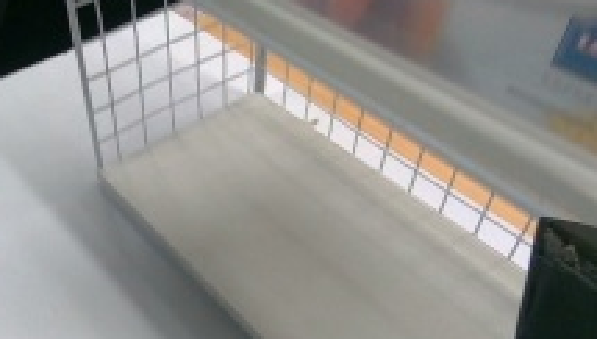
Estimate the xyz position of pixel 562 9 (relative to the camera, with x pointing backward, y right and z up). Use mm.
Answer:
(-144, 56, 34)

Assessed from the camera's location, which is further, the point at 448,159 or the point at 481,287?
the point at 481,287

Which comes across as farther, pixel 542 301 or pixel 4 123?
pixel 4 123

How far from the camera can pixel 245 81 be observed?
1.734 ft

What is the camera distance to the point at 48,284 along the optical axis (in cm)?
35.6

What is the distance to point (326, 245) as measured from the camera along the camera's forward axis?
0.38 m

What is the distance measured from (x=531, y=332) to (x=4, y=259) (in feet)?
1.17

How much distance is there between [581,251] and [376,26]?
0.372 feet

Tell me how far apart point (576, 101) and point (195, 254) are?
260mm

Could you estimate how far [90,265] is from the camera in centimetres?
37.1

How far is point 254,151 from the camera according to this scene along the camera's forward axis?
1.453 ft

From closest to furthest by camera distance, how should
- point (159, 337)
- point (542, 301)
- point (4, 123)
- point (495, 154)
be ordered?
1. point (542, 301)
2. point (495, 154)
3. point (159, 337)
4. point (4, 123)

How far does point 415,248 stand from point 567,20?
0.844 feet

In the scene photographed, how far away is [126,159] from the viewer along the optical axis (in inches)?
16.75

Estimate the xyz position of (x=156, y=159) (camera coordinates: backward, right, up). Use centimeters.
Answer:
(-42.8, -10.3, 0.7)

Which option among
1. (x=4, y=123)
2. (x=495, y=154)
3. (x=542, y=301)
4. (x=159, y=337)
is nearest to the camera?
(x=542, y=301)

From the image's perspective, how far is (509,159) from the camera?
0.17 m

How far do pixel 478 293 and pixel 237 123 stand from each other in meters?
0.21

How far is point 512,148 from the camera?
0.17 m

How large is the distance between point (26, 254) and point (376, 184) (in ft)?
0.79

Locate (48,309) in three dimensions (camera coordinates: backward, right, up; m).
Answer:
(-0.343, -0.151, -0.085)

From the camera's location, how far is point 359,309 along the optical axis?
0.35 meters

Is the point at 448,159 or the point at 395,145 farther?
the point at 395,145
